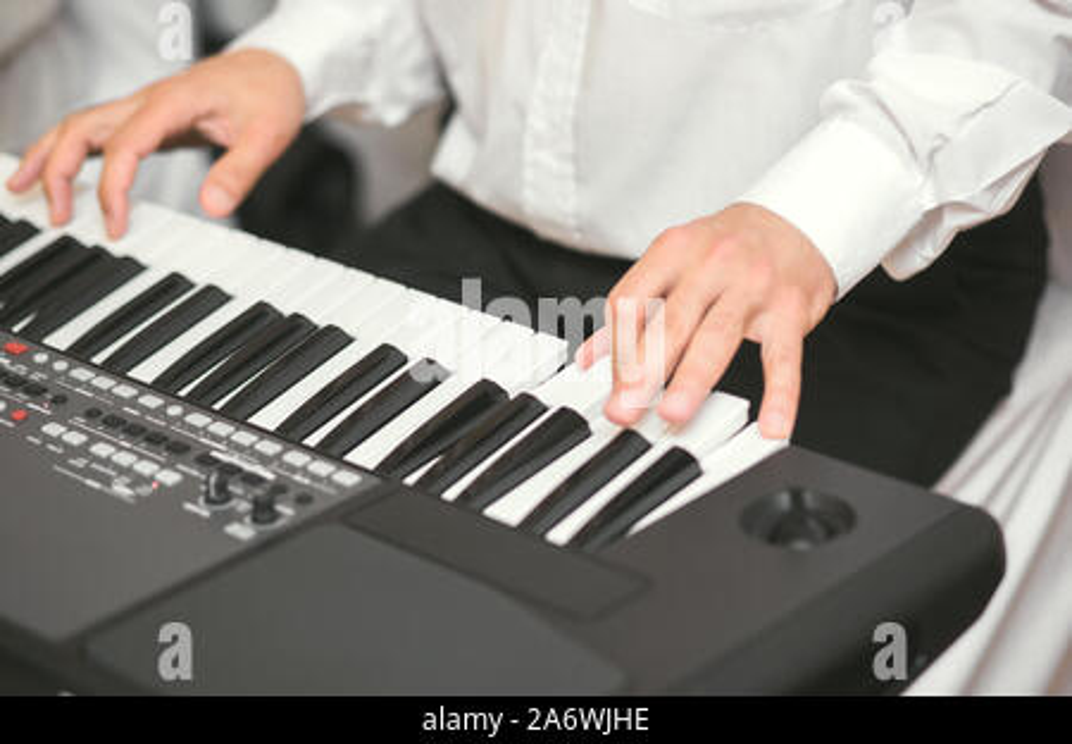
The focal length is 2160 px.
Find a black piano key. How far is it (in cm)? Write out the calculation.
Position in the image: (639, 499)
Endpoints: (572, 547), (694, 459)
Apparent span = sqrt((694 - 572)^2 + (547 - 459)^2) = 150 px
Real span: about 7.6 cm
Depth = focal length * real span / apparent span = 2160 * 7.6 / 150 = 109.4 cm
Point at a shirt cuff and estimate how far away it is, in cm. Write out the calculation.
Position in the image: (844, 196)
Endpoints: (787, 156), (901, 239)
Apparent span = sqrt((901 - 787)^2 + (239 - 156)^2) = 141 px
Real span: about 8.5 cm
Depth = focal length * real span / apparent span = 2160 * 8.5 / 141 = 130.2 cm
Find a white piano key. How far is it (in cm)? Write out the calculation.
Position in the image: (687, 439)
Endpoints: (549, 537), (746, 401)
Apparent span = sqrt((746 - 549)^2 + (537 - 401)^2) = 239 px
Real span: about 12.8 cm
Depth = focal length * real span / apparent span = 2160 * 12.8 / 239 = 115.7 cm
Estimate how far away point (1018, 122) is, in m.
1.288
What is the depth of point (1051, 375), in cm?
146.7
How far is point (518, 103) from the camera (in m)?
1.535
